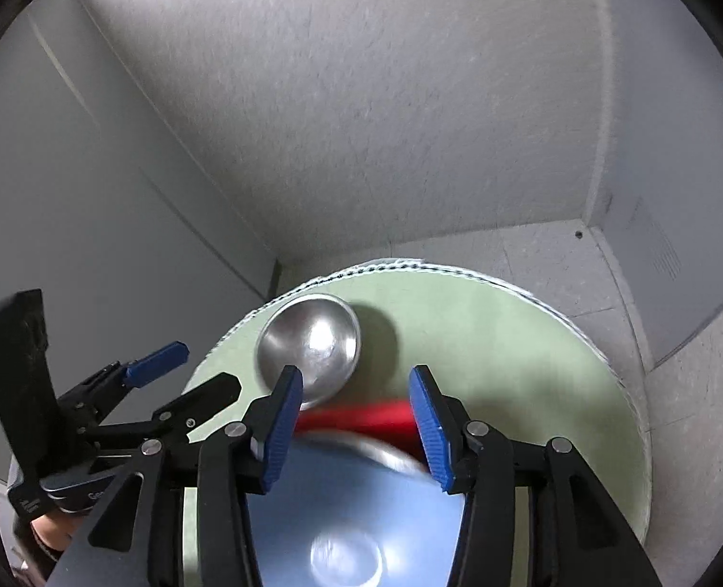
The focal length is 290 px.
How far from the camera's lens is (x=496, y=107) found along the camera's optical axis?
0.940m

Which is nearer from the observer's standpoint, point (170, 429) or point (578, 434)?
point (170, 429)

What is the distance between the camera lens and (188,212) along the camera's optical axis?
3.728 feet

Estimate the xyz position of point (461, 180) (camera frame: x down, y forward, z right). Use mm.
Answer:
(-538, 1272, 475)

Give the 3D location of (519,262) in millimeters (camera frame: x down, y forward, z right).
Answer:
(-159, 1314, 787)

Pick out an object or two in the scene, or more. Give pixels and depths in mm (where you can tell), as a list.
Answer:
- small steel bowl [311, 349]: 300 mm
- round green checked mat [527, 365]: 223 mm
- steel plate [360, 522]
- red bowl [360, 420]
- white table [503, 333]: 246 mm

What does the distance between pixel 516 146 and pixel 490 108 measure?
224mm

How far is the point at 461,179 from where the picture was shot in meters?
1.272

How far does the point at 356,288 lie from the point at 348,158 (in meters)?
1.089

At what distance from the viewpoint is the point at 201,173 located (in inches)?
47.96

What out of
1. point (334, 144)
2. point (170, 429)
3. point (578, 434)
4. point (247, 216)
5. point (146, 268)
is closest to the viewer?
point (170, 429)

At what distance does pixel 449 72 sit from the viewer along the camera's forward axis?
854 millimetres

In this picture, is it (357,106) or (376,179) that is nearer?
(357,106)

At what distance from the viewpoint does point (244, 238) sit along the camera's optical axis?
151.3 cm

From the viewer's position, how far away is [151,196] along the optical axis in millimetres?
937

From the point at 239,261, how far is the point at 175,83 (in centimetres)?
98.9

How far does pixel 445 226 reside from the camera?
59.95 inches

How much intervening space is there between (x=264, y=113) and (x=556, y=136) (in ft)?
4.251
